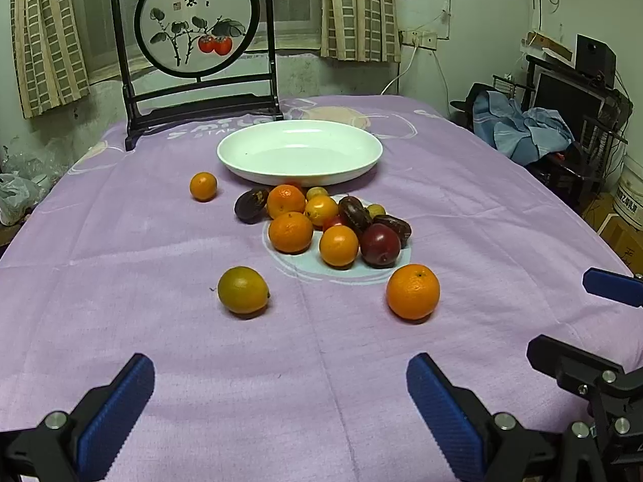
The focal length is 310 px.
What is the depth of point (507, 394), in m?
0.171
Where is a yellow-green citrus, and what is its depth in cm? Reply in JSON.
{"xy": [243, 290], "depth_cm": 24.0}
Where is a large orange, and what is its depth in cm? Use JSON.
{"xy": [413, 292], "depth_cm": 22.5}
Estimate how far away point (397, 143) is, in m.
0.522
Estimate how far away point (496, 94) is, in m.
0.951
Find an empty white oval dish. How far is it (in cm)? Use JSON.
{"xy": [300, 155], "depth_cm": 48.8}
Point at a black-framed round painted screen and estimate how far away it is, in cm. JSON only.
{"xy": [198, 40], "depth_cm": 53.6}
